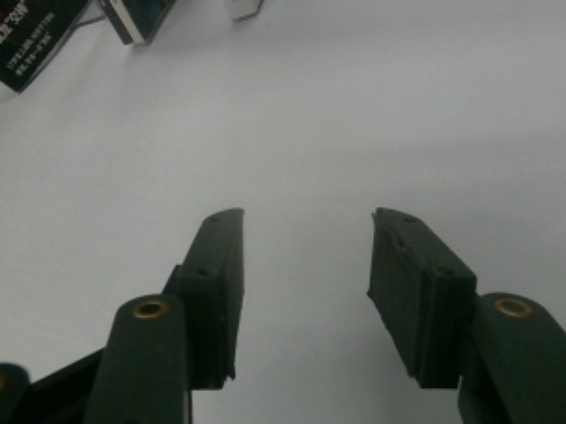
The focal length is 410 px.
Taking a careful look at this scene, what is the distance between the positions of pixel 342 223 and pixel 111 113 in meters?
0.162

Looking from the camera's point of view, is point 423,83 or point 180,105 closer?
point 423,83

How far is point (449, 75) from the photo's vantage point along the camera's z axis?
16.4cm

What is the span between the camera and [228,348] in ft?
0.255

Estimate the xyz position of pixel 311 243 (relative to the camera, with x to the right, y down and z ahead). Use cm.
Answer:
(1.0, 1.2, 14.8)

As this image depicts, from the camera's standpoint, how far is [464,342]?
72 mm

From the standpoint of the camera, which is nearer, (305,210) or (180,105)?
(305,210)

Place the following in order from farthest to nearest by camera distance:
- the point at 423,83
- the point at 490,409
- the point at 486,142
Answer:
the point at 423,83 → the point at 486,142 → the point at 490,409

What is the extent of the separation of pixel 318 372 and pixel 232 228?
6.0 centimetres

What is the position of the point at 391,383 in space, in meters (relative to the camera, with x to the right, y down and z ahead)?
(0.031, 0.049, 0.116)

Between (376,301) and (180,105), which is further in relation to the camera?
(180,105)

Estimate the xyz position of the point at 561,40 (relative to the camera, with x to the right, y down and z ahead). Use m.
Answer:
(0.104, -0.064, 0.154)

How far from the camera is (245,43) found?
221mm

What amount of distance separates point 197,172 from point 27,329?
10.1cm

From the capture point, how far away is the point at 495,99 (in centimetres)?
15.2

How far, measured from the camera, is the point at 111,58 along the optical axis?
0.270m

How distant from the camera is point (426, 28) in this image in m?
0.180

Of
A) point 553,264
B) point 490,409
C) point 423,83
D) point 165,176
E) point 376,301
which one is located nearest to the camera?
point 490,409

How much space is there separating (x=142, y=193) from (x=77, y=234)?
0.038m

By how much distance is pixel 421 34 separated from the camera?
7.07 inches

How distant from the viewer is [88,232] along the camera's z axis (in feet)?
0.624

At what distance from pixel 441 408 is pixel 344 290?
0.043 m

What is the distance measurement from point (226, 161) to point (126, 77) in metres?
0.117
